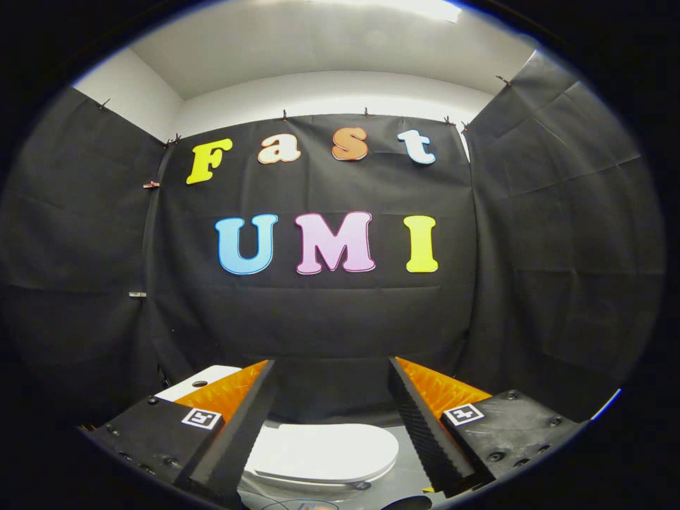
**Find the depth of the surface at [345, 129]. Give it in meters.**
1.355 m

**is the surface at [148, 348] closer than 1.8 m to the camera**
Yes

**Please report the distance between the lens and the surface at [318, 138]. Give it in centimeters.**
132.6 cm

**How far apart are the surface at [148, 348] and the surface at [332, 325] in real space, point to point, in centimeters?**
113.4 cm

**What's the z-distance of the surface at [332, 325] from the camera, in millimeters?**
998 mm

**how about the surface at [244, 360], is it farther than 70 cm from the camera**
Yes

